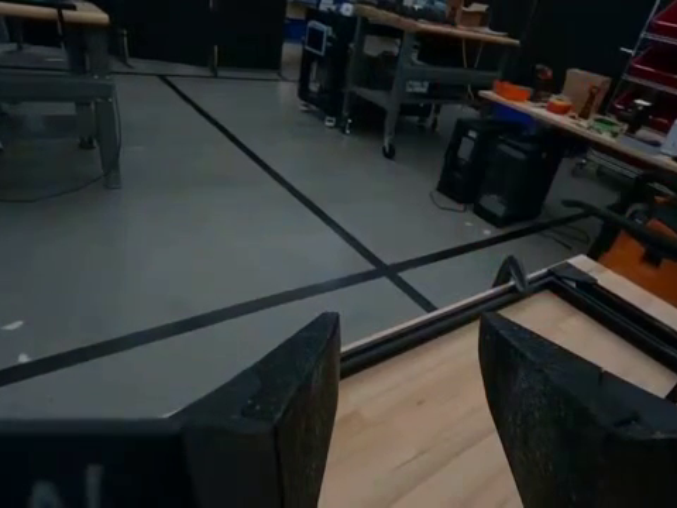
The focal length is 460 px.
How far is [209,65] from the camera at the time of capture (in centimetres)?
502.1

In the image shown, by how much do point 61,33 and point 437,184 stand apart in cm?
232.8

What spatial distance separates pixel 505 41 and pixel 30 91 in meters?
3.196

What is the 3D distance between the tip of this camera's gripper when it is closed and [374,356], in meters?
0.413

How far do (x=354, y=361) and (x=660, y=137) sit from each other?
2.880 m

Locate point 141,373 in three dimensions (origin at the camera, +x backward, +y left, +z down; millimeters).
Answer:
(-1498, 624, 380)

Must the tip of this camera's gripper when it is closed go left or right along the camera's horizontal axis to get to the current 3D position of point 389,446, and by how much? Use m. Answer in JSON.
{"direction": "right", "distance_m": 0.030}

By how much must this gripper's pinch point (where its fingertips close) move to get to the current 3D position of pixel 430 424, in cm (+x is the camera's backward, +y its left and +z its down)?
(-34.4, -7.4, 15.1)

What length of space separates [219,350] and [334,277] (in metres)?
0.681

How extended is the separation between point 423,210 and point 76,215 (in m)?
1.912

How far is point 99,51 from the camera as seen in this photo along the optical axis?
224.5 cm

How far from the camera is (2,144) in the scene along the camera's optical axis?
108.32 inches

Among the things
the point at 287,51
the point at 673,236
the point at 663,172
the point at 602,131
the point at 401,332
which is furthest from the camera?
the point at 287,51

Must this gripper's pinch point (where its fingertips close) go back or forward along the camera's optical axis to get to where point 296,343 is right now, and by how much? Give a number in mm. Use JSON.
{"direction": "back", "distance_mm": 19}

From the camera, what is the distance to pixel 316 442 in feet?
0.271

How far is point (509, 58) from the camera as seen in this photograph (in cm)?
374.9

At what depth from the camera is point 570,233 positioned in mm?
2990

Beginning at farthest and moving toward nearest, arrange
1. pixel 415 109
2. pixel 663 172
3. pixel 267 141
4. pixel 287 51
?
pixel 287 51 > pixel 415 109 > pixel 267 141 > pixel 663 172

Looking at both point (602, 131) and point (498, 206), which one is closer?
point (602, 131)

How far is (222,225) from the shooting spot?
238.2 centimetres

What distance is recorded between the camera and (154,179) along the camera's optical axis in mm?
2702

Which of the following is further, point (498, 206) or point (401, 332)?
point (498, 206)

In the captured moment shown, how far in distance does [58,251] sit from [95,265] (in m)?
0.187

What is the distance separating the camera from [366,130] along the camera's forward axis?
13.725 feet

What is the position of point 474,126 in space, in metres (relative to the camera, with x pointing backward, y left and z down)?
(-2.994, -0.911, -0.853)

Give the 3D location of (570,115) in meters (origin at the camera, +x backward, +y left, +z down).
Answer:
(-2.770, -1.465, -0.879)

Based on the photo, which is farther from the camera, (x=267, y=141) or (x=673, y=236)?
(x=267, y=141)
